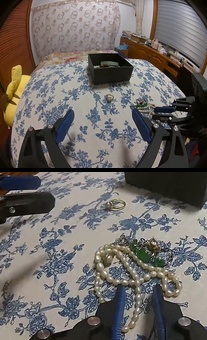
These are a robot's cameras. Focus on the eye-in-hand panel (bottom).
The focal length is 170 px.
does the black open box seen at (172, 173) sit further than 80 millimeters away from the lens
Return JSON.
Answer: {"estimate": true}
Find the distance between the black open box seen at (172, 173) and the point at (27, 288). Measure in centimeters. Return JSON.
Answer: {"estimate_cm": 21.2}
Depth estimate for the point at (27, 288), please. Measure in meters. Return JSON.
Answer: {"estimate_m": 0.156}
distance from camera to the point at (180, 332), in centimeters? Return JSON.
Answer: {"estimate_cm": 6.9}
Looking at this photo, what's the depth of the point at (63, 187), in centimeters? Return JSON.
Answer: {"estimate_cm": 28.3}
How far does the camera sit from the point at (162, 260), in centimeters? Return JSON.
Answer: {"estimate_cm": 14.5}
